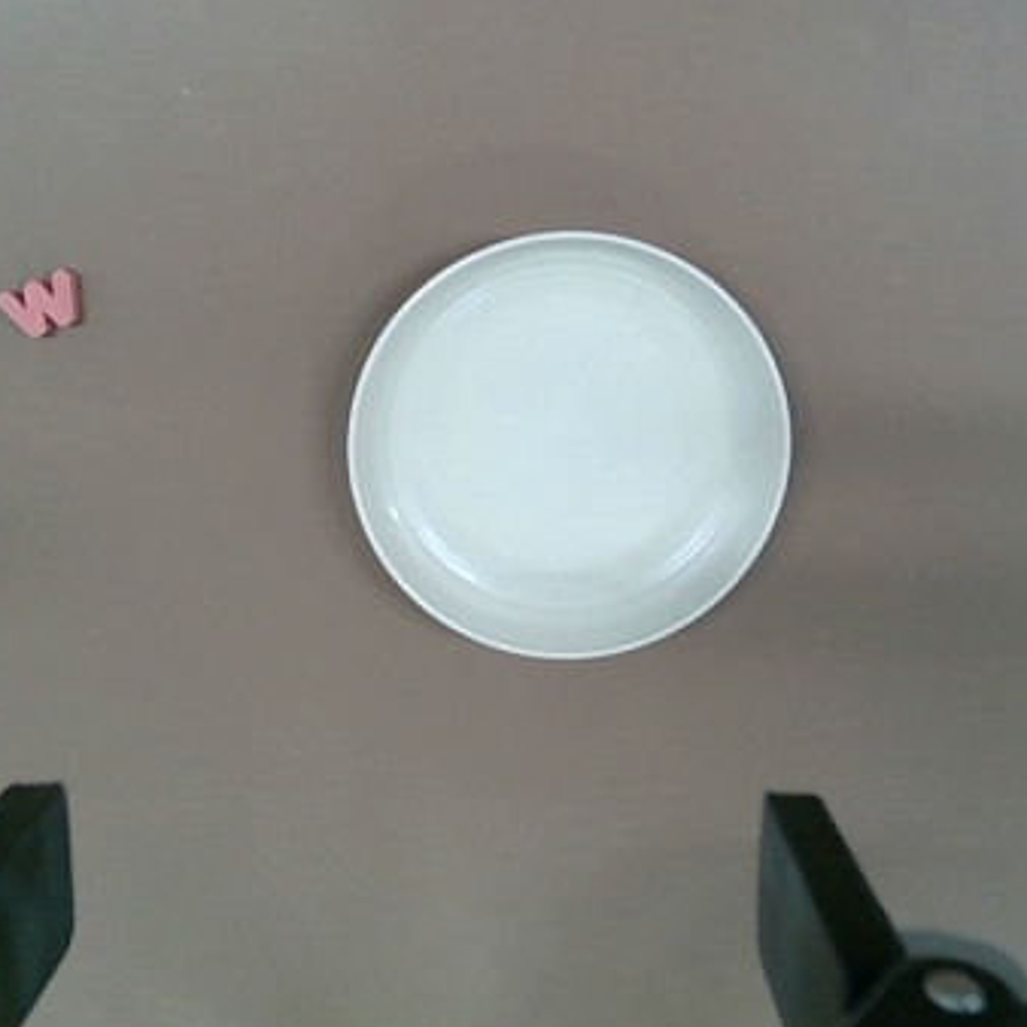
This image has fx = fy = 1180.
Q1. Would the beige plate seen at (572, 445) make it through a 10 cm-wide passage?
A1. No.

